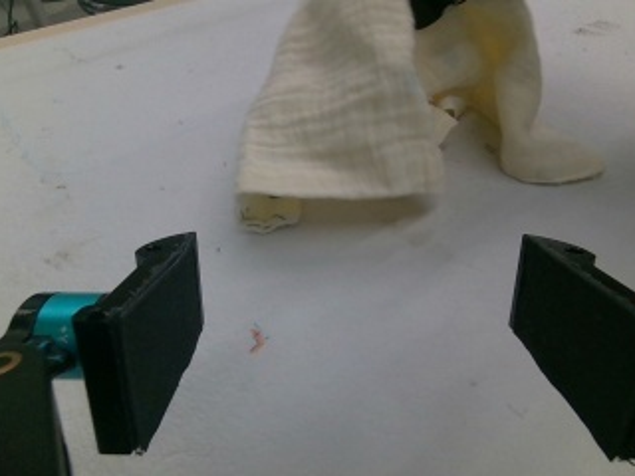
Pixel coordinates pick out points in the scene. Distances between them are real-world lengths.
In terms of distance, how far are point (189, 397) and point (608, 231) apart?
0.22 meters

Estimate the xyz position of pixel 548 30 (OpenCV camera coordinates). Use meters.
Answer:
(0.215, -0.193, 0.398)

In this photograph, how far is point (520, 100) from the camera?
243mm

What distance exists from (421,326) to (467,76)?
0.544 ft

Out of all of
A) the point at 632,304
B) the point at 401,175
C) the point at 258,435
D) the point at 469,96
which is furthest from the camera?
the point at 469,96

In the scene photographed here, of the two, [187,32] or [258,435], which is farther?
[187,32]

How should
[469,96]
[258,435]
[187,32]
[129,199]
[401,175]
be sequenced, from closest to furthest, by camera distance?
[258,435]
[401,175]
[129,199]
[469,96]
[187,32]

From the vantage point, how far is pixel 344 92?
0.661 ft

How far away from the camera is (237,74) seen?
33.2 centimetres

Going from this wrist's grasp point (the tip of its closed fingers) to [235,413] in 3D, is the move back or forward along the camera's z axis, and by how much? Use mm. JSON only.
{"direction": "forward", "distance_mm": 45}

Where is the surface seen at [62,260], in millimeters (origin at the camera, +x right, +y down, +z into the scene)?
(-122, 11, 205)

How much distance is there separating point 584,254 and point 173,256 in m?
0.08

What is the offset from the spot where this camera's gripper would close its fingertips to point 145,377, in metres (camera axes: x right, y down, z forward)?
(-0.038, 0.016, -0.041)

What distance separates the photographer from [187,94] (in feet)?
1.02

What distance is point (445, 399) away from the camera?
163 mm

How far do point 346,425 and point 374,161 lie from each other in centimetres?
11.6

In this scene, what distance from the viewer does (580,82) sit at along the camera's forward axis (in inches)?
13.10

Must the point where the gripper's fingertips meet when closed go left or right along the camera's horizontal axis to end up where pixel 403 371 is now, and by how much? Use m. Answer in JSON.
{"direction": "right", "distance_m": 0.025}

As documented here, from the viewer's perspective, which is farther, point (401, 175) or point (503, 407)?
point (401, 175)

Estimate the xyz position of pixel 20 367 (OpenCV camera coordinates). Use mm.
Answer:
(-43, 19, 61)

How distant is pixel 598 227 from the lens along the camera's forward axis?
227mm

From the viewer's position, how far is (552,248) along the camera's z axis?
90 millimetres

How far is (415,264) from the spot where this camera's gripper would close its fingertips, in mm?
101

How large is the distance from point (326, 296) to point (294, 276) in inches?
0.72

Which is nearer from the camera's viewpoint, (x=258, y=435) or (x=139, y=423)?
(x=139, y=423)

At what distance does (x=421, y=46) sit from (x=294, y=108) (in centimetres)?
10.8

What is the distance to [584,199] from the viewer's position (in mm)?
241
